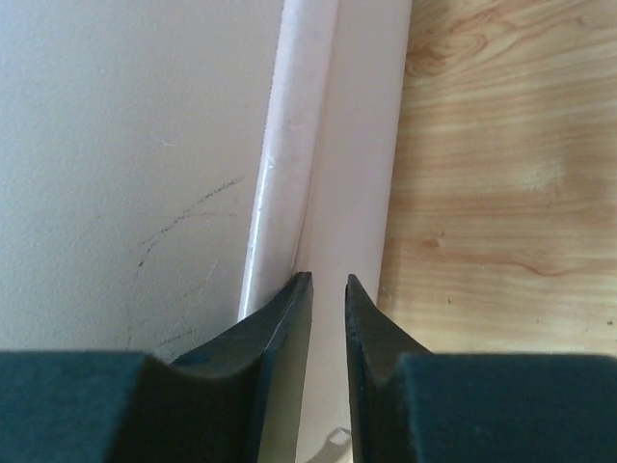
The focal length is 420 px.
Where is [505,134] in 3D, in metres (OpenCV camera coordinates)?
(0.095, -0.047, 0.192)

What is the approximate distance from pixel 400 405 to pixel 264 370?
4.2 cm

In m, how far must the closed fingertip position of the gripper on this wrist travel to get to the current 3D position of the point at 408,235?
0.099

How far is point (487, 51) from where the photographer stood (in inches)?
7.69

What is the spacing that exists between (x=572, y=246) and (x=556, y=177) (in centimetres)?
3.1

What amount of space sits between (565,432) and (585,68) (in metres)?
0.191

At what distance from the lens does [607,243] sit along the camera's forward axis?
166mm

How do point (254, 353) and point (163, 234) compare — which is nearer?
point (254, 353)

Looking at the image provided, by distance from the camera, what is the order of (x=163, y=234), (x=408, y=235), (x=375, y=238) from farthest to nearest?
1. (x=408, y=235)
2. (x=375, y=238)
3. (x=163, y=234)

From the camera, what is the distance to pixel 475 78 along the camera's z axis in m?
0.200

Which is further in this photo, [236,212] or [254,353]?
[236,212]

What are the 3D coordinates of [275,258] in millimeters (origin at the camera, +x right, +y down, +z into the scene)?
(-10, 9, 131)

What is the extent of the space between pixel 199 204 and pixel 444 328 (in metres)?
0.159

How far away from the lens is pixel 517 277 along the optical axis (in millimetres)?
193

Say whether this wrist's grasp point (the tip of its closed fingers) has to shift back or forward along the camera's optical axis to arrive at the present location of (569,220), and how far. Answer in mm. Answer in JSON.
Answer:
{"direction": "forward", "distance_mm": 26}

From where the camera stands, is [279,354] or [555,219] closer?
[279,354]

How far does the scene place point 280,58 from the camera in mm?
124

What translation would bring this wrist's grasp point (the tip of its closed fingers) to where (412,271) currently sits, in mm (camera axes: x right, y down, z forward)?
(53, 4, 84)

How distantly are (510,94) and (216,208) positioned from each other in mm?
152

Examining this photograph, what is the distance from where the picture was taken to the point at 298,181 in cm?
13.1

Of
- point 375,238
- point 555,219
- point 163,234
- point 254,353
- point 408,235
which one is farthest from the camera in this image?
point 408,235

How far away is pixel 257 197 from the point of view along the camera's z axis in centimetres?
12.8

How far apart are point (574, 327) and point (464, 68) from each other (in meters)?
0.135

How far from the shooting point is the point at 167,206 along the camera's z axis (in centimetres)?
11.3

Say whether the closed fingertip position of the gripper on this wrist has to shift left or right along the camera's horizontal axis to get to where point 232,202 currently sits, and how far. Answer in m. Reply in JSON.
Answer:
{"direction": "left", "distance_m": 0.028}

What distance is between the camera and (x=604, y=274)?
16.7 centimetres

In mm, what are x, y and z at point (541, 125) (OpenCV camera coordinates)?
(107, -48, 181)
